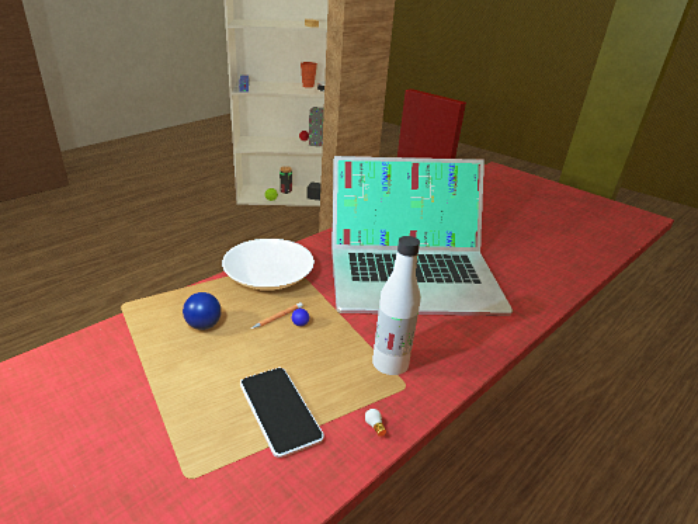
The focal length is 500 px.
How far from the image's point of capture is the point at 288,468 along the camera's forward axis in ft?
2.11

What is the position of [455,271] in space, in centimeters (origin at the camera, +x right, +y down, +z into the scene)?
(22.2, 2.2, 106.4)

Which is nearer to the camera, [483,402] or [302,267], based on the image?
[302,267]

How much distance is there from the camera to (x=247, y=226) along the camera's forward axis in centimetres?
253.3

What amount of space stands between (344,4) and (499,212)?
1002 mm

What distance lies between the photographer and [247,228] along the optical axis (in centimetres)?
252.0

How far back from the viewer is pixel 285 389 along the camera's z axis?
0.75 m

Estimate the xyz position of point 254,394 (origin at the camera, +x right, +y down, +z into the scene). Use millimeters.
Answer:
(-142, 199, 736)

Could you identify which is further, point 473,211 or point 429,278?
point 473,211

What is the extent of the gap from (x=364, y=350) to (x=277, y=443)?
0.796 feet

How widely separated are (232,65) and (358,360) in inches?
81.37

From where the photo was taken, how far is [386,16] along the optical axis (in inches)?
78.25

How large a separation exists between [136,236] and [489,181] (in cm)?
168.6

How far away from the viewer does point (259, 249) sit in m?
1.07

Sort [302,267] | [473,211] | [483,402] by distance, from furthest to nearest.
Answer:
1. [483,402]
2. [473,211]
3. [302,267]

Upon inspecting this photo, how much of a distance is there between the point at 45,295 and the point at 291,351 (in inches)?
61.93

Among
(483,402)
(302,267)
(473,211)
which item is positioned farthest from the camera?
(483,402)

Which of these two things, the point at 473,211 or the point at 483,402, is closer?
the point at 473,211

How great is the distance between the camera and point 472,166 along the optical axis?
1.14m

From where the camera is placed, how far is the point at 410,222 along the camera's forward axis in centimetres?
112.8

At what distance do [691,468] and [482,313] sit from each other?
1.01m

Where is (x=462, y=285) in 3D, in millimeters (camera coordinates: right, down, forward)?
(227, 49, 1022)

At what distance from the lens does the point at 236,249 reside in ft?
3.42
